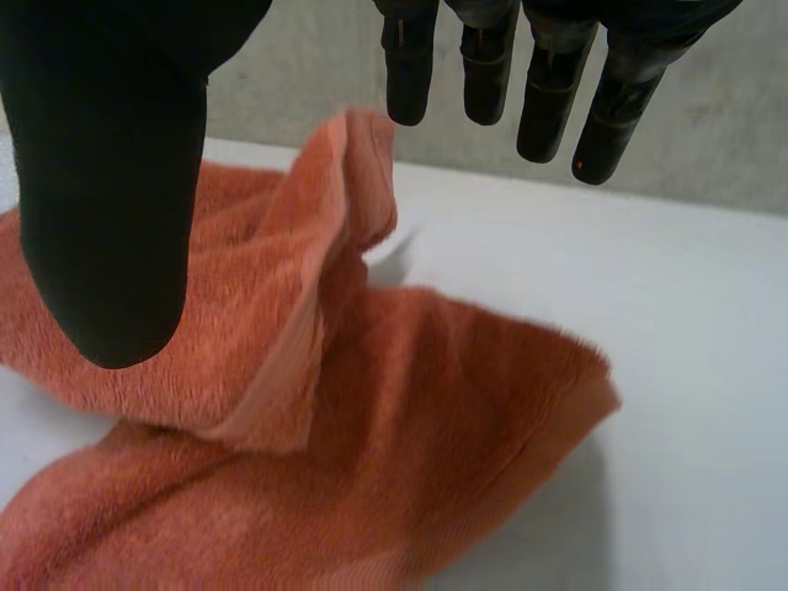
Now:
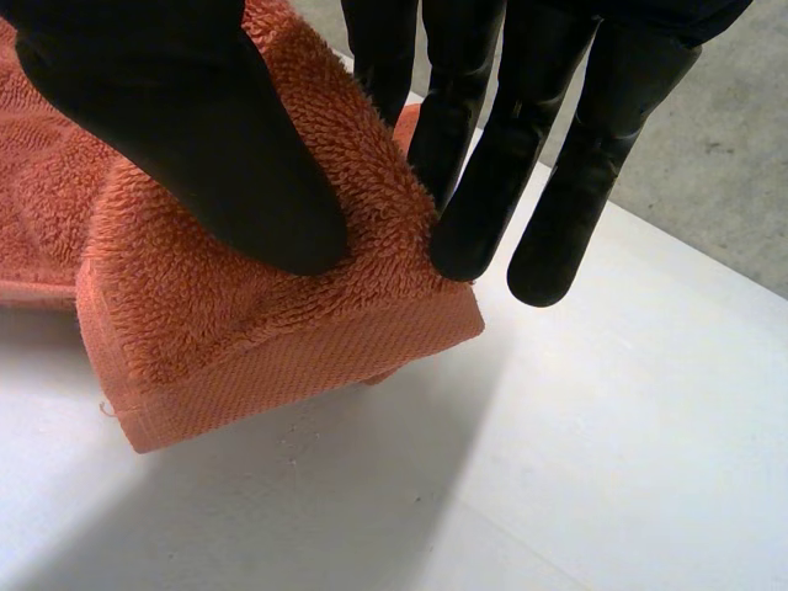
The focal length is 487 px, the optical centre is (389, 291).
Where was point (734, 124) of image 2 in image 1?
[711, 87]
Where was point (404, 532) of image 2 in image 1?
out of view
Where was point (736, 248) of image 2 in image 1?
[763, 193]
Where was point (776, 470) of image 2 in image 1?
out of view
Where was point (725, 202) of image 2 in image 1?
[734, 156]
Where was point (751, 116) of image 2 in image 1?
[724, 73]
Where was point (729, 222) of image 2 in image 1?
[745, 173]
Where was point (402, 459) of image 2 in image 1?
[532, 538]
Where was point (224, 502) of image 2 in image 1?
out of view
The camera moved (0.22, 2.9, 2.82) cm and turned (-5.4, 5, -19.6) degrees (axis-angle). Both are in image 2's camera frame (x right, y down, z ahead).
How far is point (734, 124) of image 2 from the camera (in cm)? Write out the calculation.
Same point in image 1: (711, 87)
Lens distortion: small
With the camera's turn undone = (711, 87) rotated by (5.4, -5, 19.6) degrees = (718, 158)
Disparity in y = 158 - 124 = 34 px
Pixels from centre = 158 - 291 = -133 px
Depth = (focal length * move down - pixels from centre * move ahead) / disparity = (487 * 2.9 - (-133) * 2.82) / 34 = (1412.3 - (-375.06)) / 34 = 1787.36 / 34 = 52.6 cm
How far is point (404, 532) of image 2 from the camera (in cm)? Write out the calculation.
Same point in image 1: out of view, so can't triangulate
Estimated depth ≈ 15.1 cm
